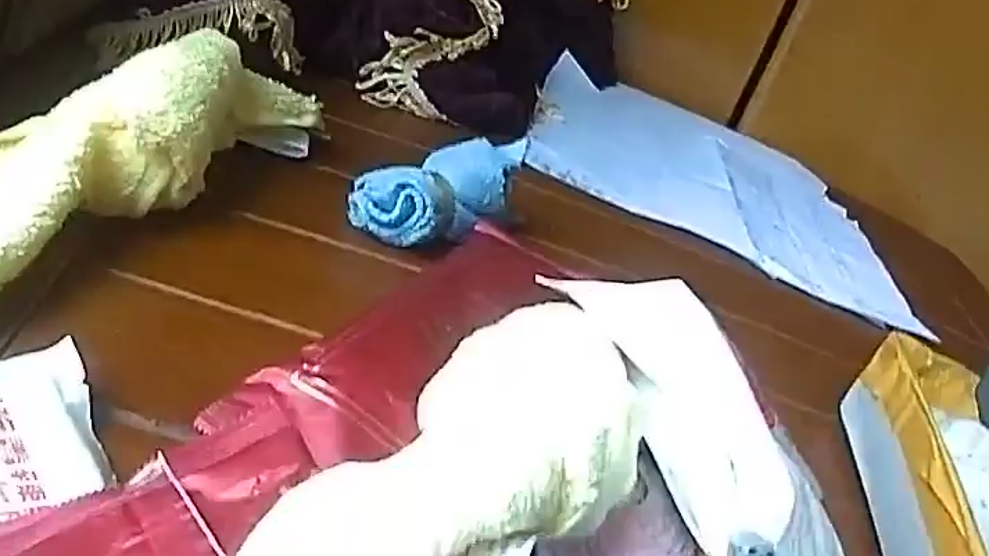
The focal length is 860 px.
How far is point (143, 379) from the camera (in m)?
0.240
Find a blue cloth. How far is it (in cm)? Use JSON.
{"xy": [405, 205], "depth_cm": 32.3}
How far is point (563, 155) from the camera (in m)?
0.489
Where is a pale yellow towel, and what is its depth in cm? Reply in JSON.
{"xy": [128, 143], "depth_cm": 27.0}
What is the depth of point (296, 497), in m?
0.150
